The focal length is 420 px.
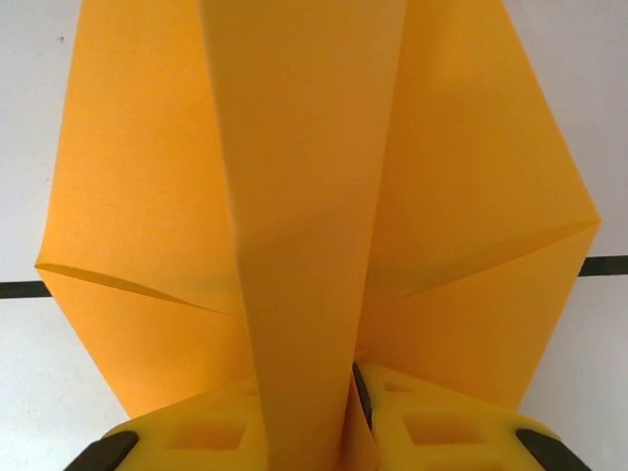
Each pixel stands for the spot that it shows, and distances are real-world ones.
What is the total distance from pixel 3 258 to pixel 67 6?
61 mm

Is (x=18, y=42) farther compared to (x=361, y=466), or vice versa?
(x=18, y=42)

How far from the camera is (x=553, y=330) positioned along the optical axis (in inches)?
3.50

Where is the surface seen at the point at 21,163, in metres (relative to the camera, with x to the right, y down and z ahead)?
(-0.069, -0.017, 0.099)

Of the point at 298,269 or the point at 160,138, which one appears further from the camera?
the point at 160,138

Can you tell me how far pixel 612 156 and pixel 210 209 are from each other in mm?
85

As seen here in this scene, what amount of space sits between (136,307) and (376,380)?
2.15 inches

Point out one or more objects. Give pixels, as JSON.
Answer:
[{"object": "folded orange-yellow paper plane", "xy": [303, 185]}]

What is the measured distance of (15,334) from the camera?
0.333 feet

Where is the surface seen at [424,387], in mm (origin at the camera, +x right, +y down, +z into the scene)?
(20, 28, 77)

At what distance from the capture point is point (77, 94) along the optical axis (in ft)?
0.302

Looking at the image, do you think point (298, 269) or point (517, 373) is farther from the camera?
point (517, 373)

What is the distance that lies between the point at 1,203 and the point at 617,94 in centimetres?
13.9

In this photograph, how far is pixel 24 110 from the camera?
0.321 ft

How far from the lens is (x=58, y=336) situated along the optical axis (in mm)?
101

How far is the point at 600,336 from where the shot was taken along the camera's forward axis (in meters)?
0.089

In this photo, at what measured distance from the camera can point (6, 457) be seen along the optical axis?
0.104 m

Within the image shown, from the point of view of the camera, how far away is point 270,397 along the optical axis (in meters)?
0.068
